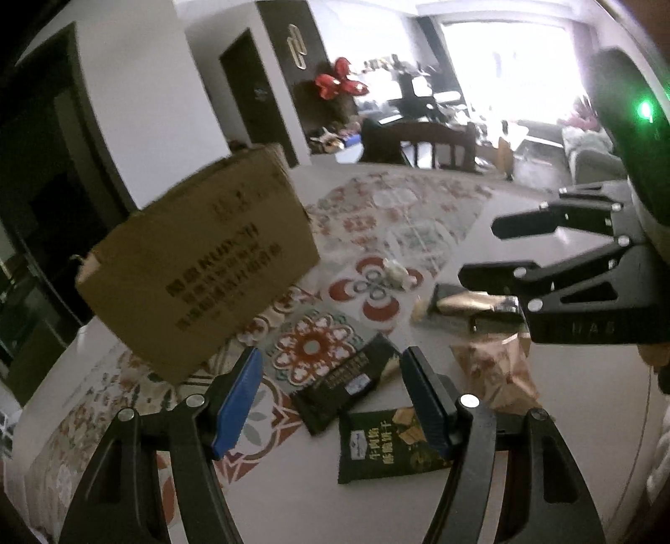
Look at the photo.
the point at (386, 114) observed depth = 2.834 m
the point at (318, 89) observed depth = 2.155 m
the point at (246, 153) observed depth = 0.273 m
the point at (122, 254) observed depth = 0.151 m
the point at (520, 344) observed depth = 0.139 m
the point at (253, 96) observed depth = 2.428 m
